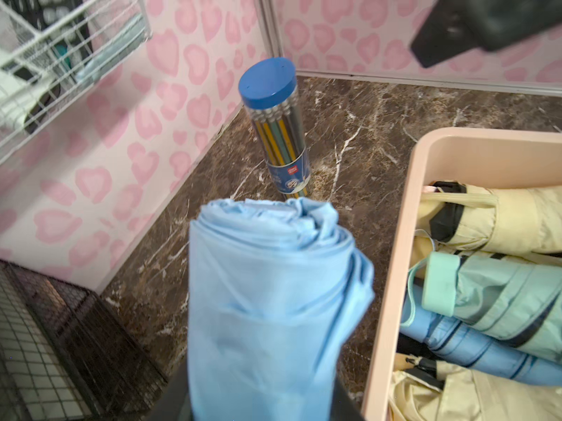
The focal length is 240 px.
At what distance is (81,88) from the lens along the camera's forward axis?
0.732ft

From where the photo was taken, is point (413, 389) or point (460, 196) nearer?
point (413, 389)

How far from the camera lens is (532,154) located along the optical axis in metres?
0.238

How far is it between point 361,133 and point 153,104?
40.8 cm

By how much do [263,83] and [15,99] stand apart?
9.29 inches

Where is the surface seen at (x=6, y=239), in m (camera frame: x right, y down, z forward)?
(-0.409, 0.040, 0.308)

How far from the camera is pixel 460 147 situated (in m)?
0.255

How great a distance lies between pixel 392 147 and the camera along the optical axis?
43.9 cm

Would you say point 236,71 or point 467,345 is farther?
point 236,71

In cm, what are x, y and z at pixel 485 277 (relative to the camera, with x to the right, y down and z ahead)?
(17.2, 5.3, 22.1)

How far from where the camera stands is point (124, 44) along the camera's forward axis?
9.44 inches

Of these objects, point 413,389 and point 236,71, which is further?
point 236,71

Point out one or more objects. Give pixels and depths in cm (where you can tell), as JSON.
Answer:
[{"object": "folded light blue umbrella", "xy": [272, 309]}, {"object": "clear pencil jar", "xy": [272, 127]}, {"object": "storage box", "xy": [396, 255], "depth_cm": 20.5}]

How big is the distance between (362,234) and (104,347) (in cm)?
45.3

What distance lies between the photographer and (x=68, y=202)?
362 mm

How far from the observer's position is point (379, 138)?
1.492ft

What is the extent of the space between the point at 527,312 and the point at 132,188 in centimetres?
56.2

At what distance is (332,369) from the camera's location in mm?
70
